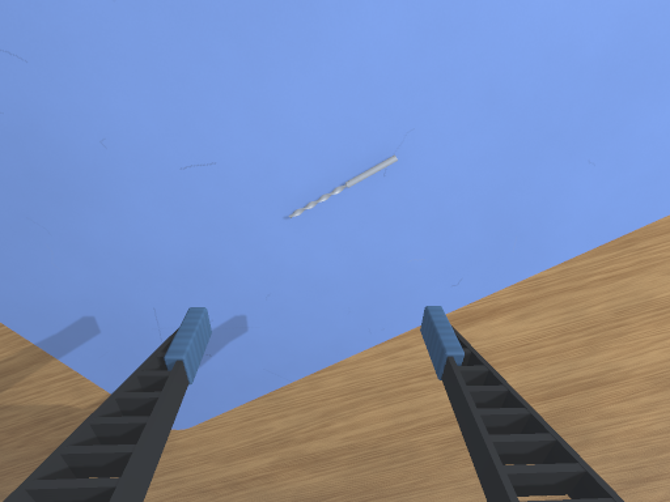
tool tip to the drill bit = 71 mm
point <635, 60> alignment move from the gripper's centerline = 135 mm to the right, 78 mm up
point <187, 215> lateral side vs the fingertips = left
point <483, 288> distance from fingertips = 126 mm
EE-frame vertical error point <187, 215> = 11 mm up
